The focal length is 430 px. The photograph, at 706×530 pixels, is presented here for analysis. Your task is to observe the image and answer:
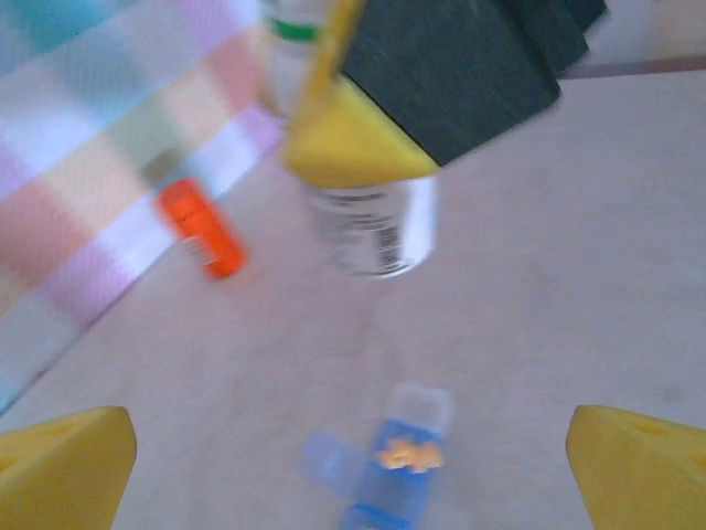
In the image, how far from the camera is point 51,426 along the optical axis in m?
0.078

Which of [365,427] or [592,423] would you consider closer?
[592,423]

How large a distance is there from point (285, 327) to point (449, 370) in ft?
0.538

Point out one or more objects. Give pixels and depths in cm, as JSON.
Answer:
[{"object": "green-capped bottle", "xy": [370, 226], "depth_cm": 14.2}]

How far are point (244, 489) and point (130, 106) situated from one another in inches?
17.93

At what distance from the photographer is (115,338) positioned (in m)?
0.491

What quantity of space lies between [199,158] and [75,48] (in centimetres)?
18.6

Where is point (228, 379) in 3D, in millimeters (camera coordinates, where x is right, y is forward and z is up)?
(-107, 392, -102)

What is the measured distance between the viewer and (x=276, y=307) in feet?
1.437

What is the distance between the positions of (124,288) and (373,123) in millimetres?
541

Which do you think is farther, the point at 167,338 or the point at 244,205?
the point at 244,205

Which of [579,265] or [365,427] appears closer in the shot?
[365,427]

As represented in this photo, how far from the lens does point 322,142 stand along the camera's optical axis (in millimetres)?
109

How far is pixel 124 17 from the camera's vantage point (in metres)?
0.503

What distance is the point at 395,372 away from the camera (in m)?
0.340

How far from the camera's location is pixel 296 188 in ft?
1.939

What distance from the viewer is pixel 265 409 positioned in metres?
0.356

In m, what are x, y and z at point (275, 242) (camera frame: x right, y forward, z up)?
(-0.085, 0.517, 0.029)
